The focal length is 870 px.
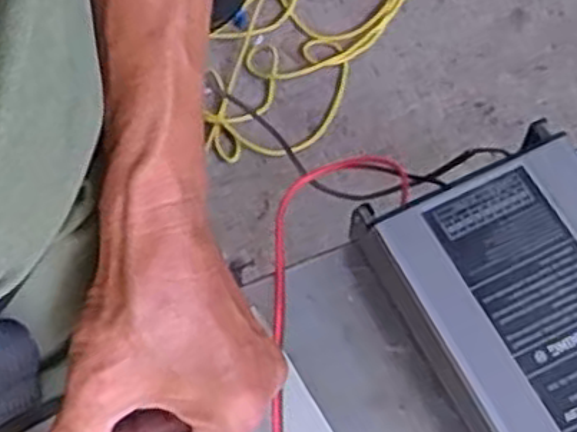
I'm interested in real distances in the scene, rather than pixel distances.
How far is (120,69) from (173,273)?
83mm

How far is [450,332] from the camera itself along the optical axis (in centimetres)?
40.1

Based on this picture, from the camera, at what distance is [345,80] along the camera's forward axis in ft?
4.64

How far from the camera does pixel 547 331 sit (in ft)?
1.33

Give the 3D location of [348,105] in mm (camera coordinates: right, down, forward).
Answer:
(94, -177, 1411)

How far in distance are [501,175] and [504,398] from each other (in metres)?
0.11

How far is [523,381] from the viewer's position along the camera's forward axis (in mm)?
393

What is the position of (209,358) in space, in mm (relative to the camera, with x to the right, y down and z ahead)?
(-31, 56, 340)

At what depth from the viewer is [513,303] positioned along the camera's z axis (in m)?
0.41

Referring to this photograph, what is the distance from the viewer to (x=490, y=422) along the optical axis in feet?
1.27

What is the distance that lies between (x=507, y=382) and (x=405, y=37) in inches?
44.29

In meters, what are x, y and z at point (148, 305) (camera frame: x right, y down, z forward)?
(-0.054, 0.034, 0.327)

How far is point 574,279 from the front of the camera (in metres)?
0.41

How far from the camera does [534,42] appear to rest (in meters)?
1.47

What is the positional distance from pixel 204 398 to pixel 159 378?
0.064ft

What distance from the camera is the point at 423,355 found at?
1.445 ft
